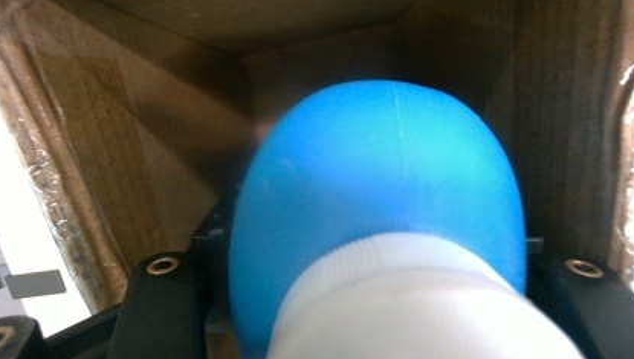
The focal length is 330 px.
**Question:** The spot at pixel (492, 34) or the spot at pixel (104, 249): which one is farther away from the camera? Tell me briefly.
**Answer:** Looks like the spot at pixel (492, 34).

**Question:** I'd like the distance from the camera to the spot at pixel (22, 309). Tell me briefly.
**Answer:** Around 27.8 centimeters.

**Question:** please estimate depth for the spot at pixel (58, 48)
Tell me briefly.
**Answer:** Close to 6.2 centimeters.

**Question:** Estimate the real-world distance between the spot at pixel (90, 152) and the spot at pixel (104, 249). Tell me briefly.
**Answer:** Close to 2.0 centimeters.

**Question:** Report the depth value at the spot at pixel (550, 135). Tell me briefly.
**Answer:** Roughly 7.2 centimeters.

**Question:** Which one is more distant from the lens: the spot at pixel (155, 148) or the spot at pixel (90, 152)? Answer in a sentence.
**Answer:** The spot at pixel (155, 148), it's more distant.

